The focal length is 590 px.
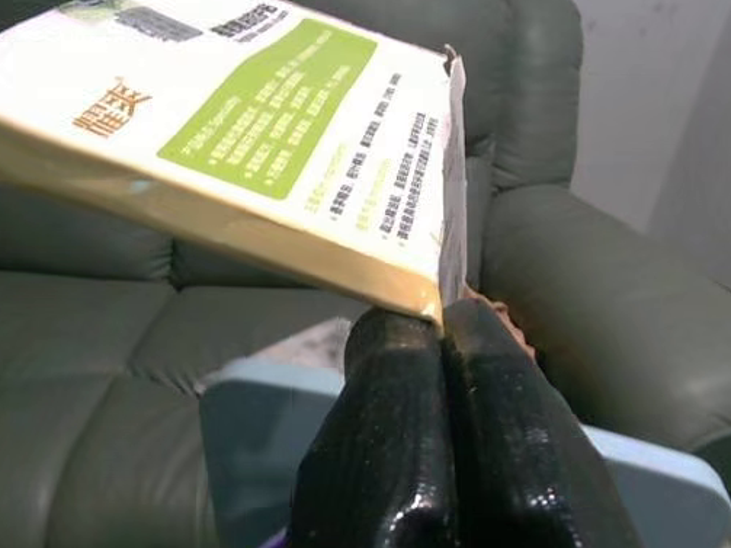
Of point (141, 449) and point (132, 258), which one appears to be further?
point (132, 258)

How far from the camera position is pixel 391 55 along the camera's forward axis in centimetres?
16.7

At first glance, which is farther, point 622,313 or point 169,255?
point 169,255

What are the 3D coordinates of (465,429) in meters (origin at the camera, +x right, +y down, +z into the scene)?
(0.011, 0.017, 0.064)

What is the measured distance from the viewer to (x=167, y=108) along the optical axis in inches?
4.03

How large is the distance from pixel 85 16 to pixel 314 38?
0.185 ft

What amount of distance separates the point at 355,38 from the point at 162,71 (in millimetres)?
71

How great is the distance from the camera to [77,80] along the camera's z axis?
10.0cm

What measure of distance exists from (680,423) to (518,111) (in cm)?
59.4

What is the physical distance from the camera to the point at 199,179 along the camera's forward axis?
0.088 meters

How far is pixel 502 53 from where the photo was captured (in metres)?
0.959

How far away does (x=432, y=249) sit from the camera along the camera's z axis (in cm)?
9.2

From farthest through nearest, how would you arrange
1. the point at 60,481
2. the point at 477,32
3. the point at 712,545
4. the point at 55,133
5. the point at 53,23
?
the point at 477,32
the point at 60,481
the point at 712,545
the point at 53,23
the point at 55,133

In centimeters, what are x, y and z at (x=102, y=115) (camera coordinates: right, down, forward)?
(-4.1, -2.5, 9.3)

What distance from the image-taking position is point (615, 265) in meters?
0.802

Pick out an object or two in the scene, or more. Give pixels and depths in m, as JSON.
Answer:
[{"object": "green label", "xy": [211, 111], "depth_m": 0.107}]

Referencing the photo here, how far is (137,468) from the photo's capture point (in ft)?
1.925

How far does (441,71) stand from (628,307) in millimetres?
669
